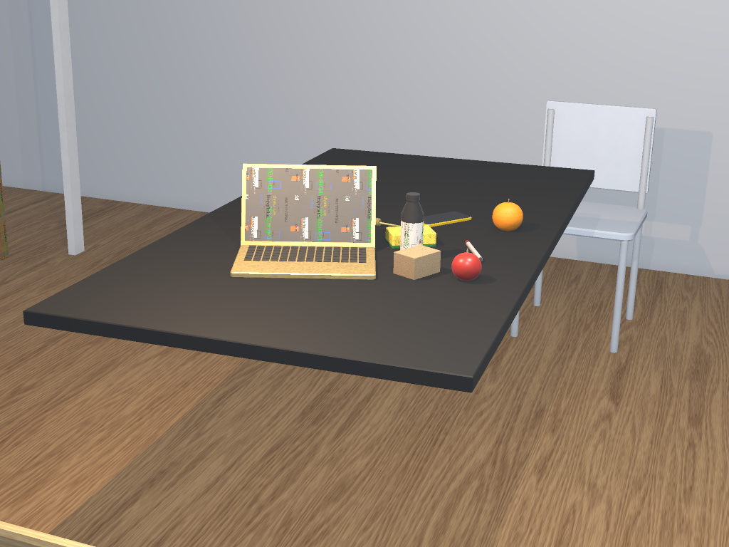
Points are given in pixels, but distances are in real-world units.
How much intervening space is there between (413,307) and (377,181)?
1.069 meters

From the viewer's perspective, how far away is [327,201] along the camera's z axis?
2362 mm

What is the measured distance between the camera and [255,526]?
8.864ft

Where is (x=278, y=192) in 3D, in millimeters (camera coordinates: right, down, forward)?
(-196, -183, 2363)

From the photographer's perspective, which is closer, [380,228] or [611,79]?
[380,228]

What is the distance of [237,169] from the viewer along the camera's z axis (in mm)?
5537

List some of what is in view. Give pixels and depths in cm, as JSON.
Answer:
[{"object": "bottle", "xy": [411, 222], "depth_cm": 226.7}, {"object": "box", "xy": [416, 262], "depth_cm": 216.7}]

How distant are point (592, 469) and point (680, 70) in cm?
222.9

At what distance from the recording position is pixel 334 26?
5.101m

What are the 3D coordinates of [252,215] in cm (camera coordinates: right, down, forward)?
(-25.4, -13.1, 235.9)

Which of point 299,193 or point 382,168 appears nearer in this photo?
point 299,193

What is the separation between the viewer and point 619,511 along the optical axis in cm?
280.5

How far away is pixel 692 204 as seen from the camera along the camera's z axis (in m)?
4.695

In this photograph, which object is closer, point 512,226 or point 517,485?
point 512,226

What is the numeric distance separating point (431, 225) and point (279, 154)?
2956mm

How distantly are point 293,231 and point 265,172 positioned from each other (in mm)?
149

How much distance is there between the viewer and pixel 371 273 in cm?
217.7

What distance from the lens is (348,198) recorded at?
2.363 m
